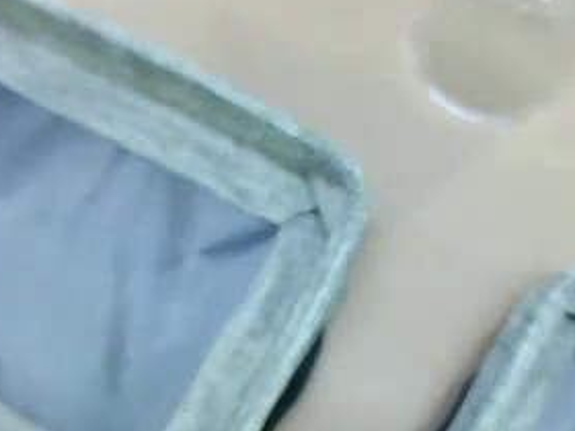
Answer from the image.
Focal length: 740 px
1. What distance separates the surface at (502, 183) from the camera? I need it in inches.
16.1
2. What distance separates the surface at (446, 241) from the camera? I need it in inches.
15.8
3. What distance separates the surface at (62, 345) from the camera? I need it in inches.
15.2
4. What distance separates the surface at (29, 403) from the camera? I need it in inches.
15.0
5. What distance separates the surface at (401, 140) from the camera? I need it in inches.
16.3
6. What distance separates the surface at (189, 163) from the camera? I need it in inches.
15.9
